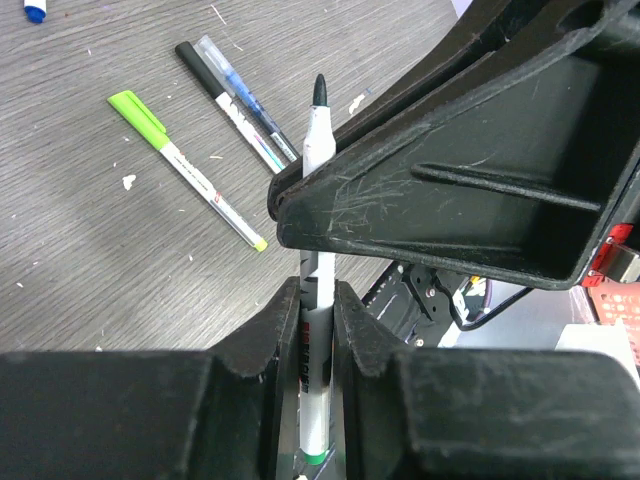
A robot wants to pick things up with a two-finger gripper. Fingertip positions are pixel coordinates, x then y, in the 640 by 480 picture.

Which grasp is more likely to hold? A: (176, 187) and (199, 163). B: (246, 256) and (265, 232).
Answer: A

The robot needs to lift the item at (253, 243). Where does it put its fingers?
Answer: [[177, 195], [208, 166]]

